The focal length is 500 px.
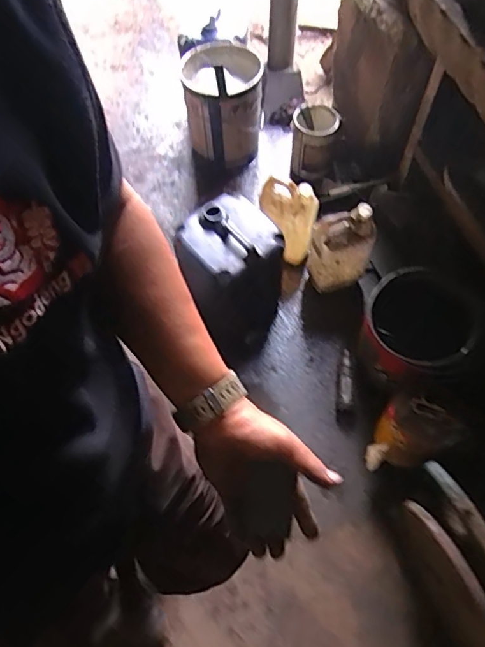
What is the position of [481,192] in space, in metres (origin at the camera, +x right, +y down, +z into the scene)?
(0.762, -0.419, 1.583)

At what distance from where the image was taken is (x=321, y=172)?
1948 mm

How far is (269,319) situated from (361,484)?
0.558 m

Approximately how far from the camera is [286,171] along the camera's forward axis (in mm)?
2151

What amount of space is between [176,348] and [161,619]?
996 millimetres

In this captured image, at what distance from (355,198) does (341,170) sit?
205 mm

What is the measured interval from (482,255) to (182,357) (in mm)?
1266

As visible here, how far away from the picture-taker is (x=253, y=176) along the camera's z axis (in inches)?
74.40

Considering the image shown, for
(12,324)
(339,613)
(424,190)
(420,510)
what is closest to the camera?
(12,324)

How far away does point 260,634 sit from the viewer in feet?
3.912

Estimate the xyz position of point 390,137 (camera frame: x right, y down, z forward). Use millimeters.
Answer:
(524, -659, 1759)

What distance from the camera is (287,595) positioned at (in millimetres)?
1223

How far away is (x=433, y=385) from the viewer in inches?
52.25

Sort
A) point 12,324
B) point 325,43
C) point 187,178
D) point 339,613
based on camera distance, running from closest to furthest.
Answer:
point 12,324 → point 339,613 → point 187,178 → point 325,43

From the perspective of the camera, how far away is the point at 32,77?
0.234 meters

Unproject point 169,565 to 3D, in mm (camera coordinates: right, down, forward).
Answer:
(-116, 383, 800)

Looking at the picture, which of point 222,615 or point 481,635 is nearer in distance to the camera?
point 481,635

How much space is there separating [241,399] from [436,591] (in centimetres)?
100.1

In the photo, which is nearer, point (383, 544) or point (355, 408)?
point (383, 544)

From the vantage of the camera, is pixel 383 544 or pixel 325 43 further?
pixel 325 43

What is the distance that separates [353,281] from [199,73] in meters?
0.986

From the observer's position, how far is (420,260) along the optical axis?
1.556 meters

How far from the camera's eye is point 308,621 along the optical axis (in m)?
1.198
